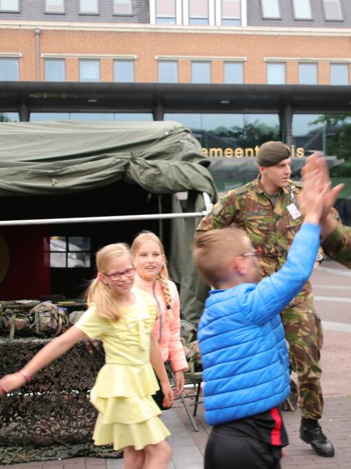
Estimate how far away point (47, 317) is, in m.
5.484
